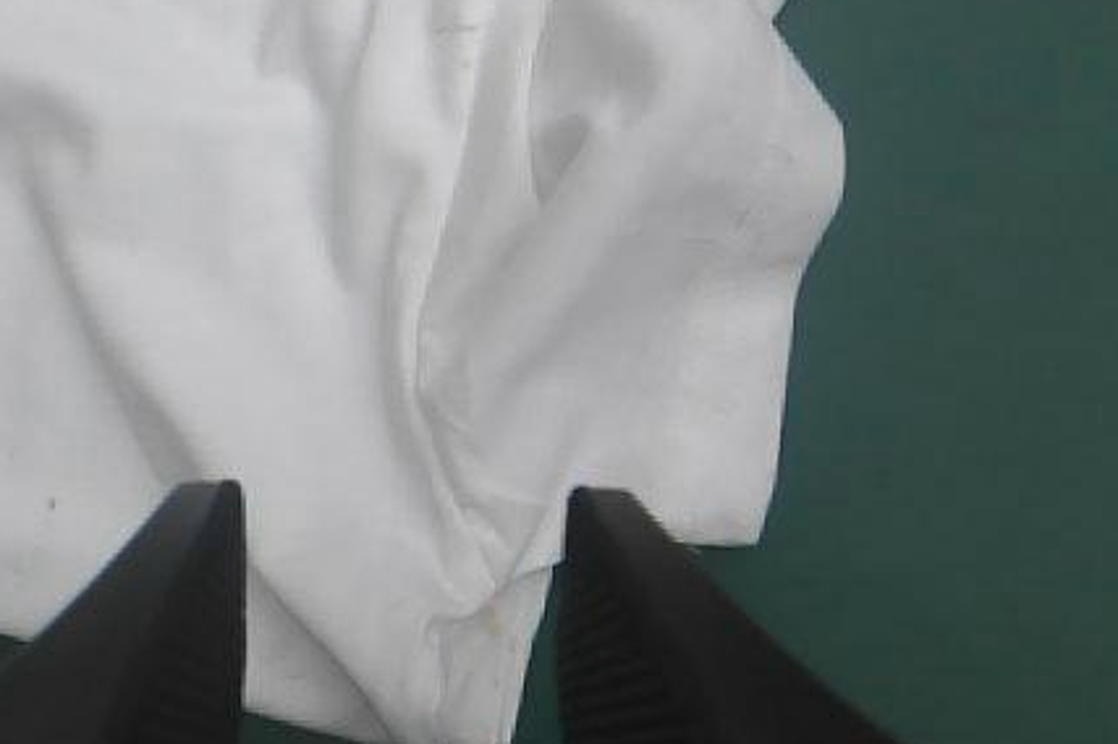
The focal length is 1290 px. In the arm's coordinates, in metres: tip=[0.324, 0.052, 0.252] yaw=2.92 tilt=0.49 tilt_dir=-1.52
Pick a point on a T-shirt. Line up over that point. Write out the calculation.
T-shirt: pixel (108, 87)
Where the gripper would land: (491, 464)
Offset right in the image ≈ -0.092 m
Offset up in the image ≈ 0.085 m
Image right, in the arm's axes = (cos(yaw), sin(yaw)) = (cos(2.92), sin(2.92)) = (-0.976, 0.220)
Image up, in the arm's axes = (-sin(yaw), cos(yaw)) = (-0.220, -0.976)
Move = offset right · image right + offset up · image up = -0.092 · (-0.976, 0.220) + 0.085 · (-0.220, -0.976) = (0.071, -0.103) m
Target = tip + move = (0.324, 0.052) + (0.071, -0.103) = (0.395, -0.051) m
Length of the move = √(0.071² + (-0.103)²) = 0.125 m
Lined up before moving (within 0.02 m)? 0.125 ≥ 0.02, so no
